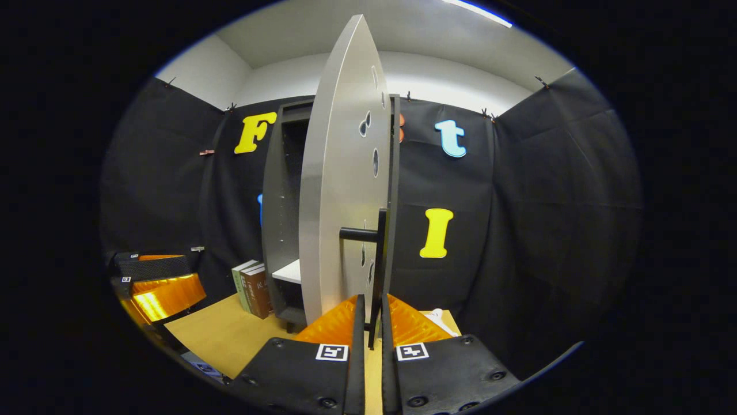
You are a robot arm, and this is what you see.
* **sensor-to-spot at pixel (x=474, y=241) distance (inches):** 36.4
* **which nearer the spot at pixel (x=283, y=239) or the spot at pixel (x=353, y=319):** spot at pixel (x=353, y=319)
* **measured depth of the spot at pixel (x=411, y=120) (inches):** 34.5
